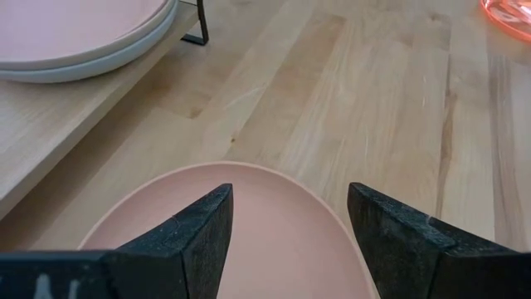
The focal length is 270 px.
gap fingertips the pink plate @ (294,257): 106 mm
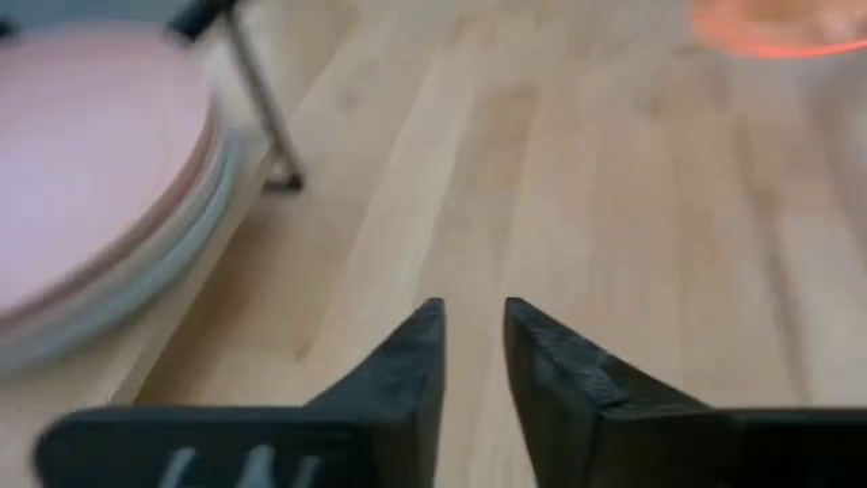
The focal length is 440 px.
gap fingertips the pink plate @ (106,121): 222 mm
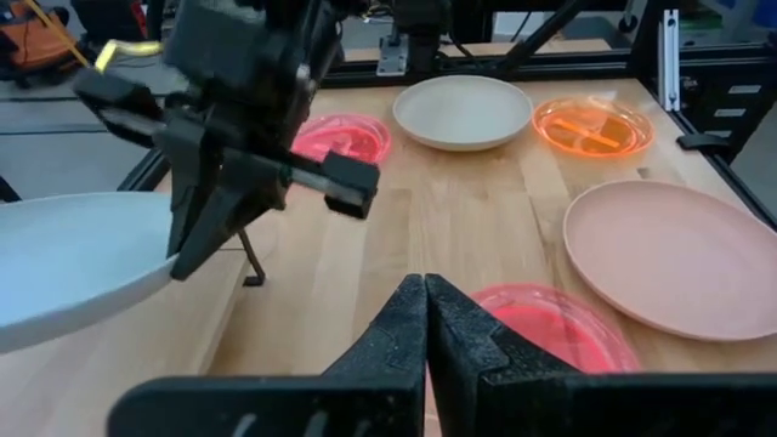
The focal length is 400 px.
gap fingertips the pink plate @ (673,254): 379 mm
